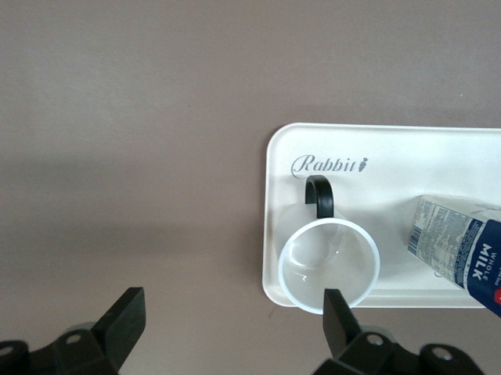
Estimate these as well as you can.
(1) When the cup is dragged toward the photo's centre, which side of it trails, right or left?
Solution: Right
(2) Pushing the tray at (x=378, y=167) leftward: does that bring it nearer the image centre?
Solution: Yes
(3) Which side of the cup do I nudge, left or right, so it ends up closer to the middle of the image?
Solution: Right
